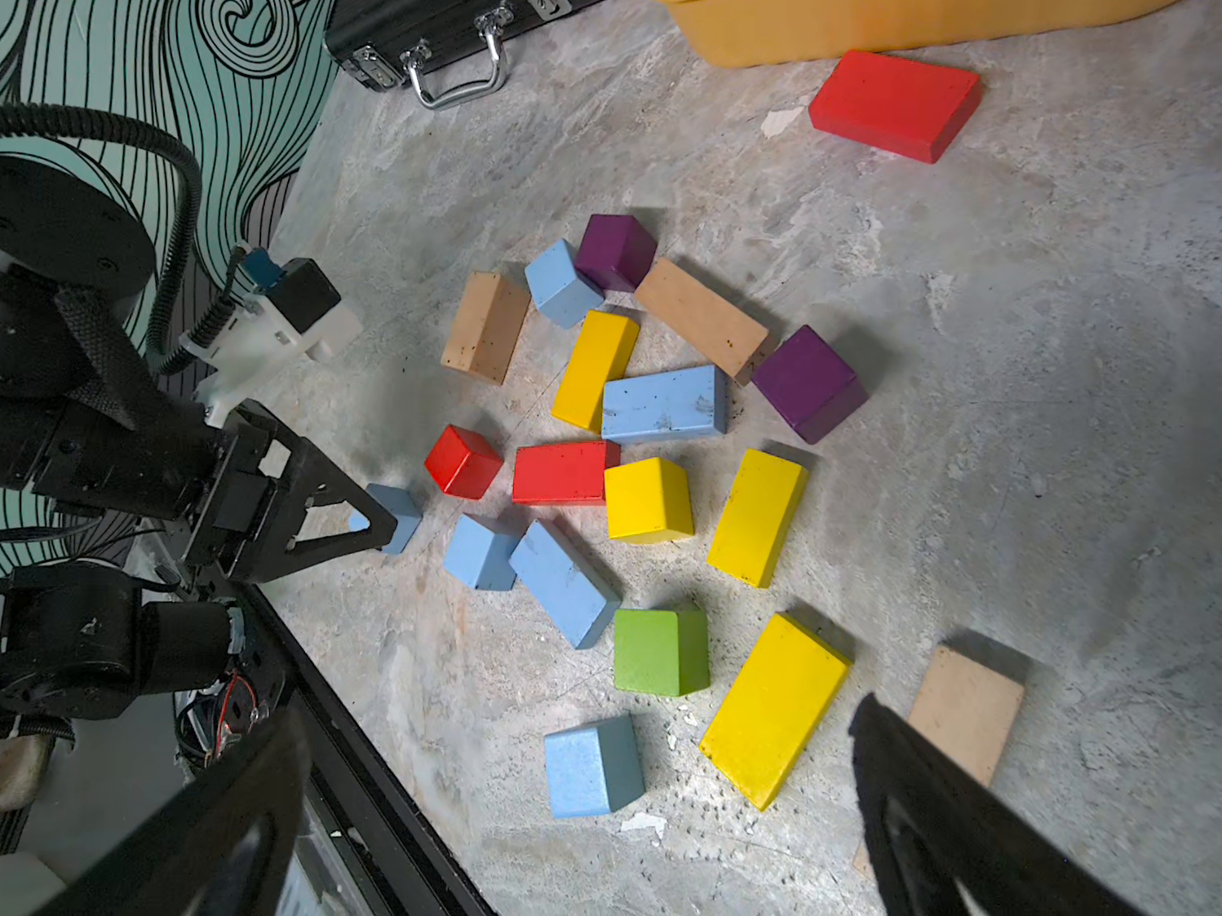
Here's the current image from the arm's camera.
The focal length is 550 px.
Q1. How far away does the purple cube @ (804, 378) sit from the point where this was shot? I need it in cm. Leave out the unit.
A1. 21.6

Q2. Would the green cube @ (662, 640) go between two walls 9 cm apart? Return a boolean.
A2. True

Q3. Let me know the depth of the yellow bar @ (608, 334). I need it in cm. Leave out the unit.
A3. 29.5

Q4. How far is the yellow bar @ (608, 334) located from the purple cube @ (804, 378)? I need it in cm. Leave out the unit.
A4. 10.9

